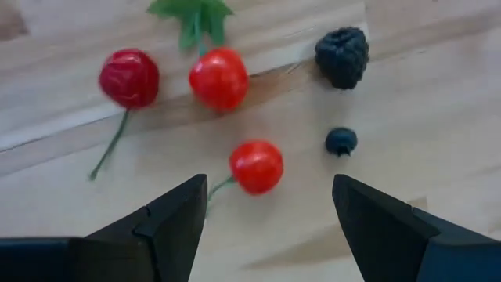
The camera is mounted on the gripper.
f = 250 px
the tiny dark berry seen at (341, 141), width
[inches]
Something like 0.6 inches.
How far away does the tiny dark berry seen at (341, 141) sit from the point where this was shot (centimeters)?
Roughly 12.4 centimeters.
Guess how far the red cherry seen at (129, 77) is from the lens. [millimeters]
Around 102 millimeters.
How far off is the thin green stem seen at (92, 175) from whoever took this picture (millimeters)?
Approximately 130 millimeters.
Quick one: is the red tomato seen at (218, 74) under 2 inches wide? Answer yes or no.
yes
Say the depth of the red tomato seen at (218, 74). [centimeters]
I'd estimate 10.4 centimeters.
